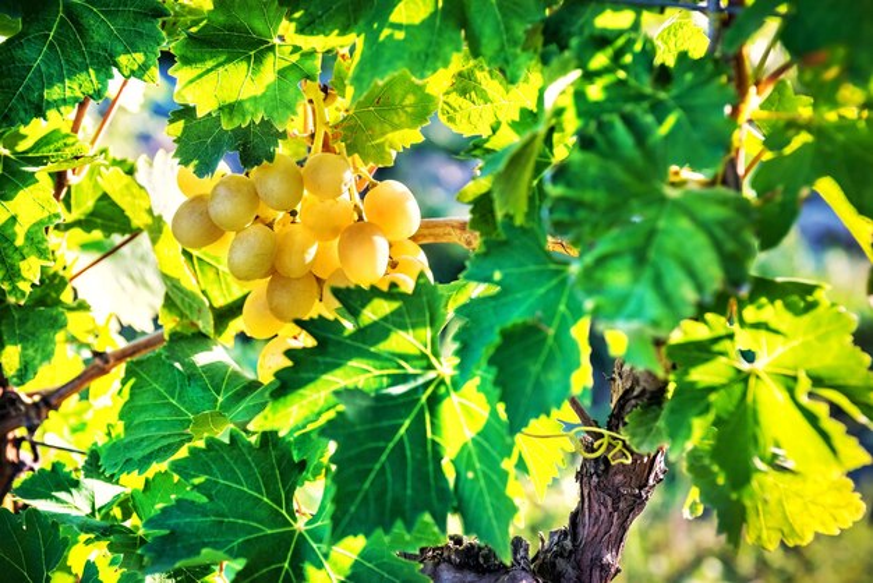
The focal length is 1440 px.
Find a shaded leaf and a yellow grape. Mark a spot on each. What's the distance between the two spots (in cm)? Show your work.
Shaded leaf: pixel (179, 402), depth ≈ 55.7 cm
Yellow grape: pixel (363, 253), depth ≈ 49.0 cm
Difference across the image ≈ 9.4 cm
Depth difference = 55.7 - 49.0 = 6.7 cm
Total distance = √(difference across the image² + depth difference²) = √(9.4² + 6.7²) = 11.5 cm
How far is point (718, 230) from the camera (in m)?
0.366
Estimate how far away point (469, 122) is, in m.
0.520
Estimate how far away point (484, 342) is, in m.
0.416
